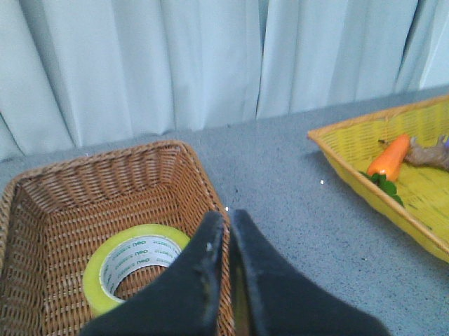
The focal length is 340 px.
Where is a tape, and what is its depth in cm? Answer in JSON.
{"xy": [141, 246], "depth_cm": 37.4}
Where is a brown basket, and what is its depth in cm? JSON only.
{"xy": [61, 209], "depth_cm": 46.8}
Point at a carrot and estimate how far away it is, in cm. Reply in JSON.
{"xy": [387, 164], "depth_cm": 50.4}
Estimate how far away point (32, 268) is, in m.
0.378
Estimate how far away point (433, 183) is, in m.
0.529
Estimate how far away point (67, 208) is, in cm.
46.9
